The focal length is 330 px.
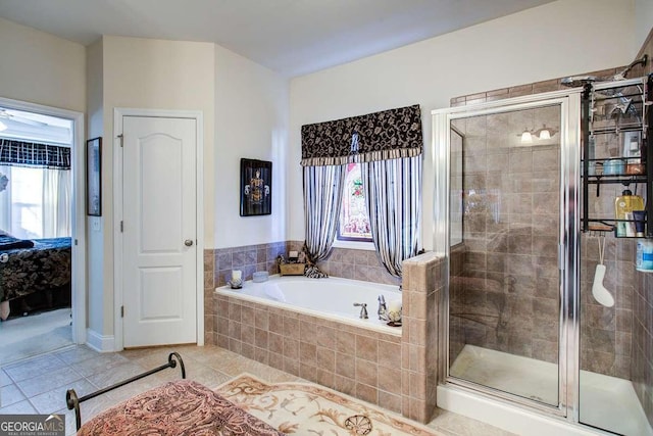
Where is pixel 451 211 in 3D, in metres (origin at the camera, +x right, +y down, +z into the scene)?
(0.92, -0.04, 2.40)

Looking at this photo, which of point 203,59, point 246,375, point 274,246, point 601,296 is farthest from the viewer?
point 274,246

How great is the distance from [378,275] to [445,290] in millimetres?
1090

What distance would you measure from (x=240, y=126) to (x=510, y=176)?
8.44 ft

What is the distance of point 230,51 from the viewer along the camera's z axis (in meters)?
3.26

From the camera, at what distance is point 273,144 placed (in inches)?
148

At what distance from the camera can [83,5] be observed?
2.52 metres

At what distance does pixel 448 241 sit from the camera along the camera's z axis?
2.38 m

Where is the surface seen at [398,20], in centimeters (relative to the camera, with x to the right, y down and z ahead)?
(59, -162, 270)

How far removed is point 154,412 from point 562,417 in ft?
7.05

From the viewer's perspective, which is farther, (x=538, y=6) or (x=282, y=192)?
(x=282, y=192)

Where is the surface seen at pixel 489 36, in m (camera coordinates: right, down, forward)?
(1.36, -1.51, 2.72)

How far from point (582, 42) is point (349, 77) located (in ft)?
6.48

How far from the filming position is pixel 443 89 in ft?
9.63

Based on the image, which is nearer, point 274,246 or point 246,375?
point 246,375

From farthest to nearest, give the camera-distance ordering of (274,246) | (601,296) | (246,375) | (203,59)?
(274,246)
(203,59)
(246,375)
(601,296)

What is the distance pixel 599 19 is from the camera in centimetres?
232

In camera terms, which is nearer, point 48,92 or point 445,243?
point 445,243

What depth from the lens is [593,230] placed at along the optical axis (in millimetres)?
1826

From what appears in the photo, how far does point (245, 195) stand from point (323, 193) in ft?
2.80

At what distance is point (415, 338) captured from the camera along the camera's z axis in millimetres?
2053

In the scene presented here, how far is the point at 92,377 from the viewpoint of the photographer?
2.56 m

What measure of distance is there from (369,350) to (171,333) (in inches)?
78.5
